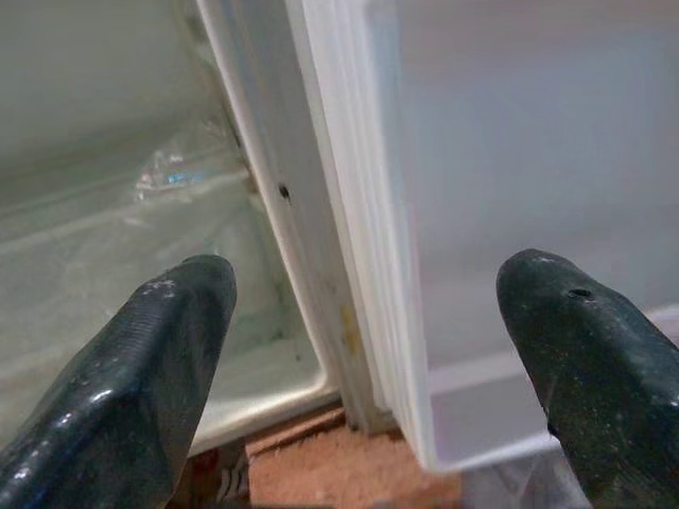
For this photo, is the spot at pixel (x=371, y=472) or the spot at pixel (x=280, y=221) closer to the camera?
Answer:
That would be the spot at pixel (x=280, y=221).
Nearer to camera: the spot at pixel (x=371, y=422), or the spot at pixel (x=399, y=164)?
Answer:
The spot at pixel (x=399, y=164), I think.
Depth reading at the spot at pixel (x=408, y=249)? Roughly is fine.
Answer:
198 mm.
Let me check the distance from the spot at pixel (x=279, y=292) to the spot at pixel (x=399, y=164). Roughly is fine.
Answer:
~339 mm
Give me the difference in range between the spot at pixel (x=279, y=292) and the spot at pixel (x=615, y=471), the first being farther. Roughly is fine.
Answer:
My estimate is 424 mm.
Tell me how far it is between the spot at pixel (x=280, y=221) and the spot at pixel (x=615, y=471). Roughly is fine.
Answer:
My estimate is 241 mm.
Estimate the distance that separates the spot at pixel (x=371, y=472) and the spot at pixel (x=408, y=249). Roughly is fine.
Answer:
My estimate is 324 mm.
